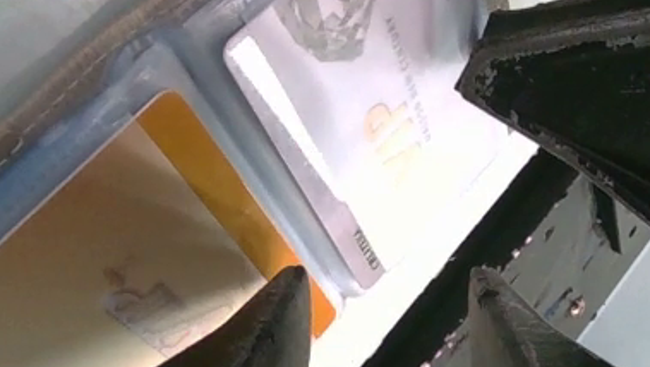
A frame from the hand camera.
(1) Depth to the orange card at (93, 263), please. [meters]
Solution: Approx. 0.12 meters
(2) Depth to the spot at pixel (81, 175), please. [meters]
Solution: Approx. 0.11 meters
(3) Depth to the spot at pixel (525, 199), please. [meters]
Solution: Approx. 0.26 meters
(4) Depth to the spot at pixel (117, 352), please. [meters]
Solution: Approx. 0.13 meters
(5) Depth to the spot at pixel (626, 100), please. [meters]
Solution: Approx. 0.14 meters
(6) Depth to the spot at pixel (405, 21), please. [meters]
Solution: Approx. 0.15 meters
